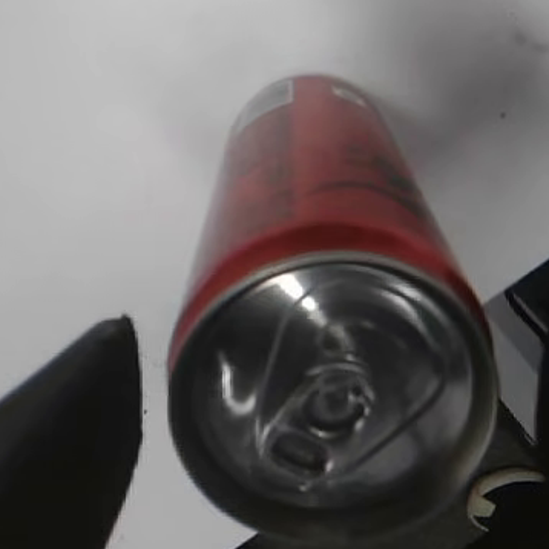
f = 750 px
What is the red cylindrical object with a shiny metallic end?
It is a beverage can.
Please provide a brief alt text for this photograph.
Robot gripper approaching a drink on a pale surface.
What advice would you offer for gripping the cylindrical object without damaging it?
Grip its sides gently.
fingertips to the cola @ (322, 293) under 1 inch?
Yes.
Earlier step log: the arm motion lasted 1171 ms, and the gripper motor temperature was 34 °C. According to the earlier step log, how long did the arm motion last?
The arm motion lasted 1171 ms.
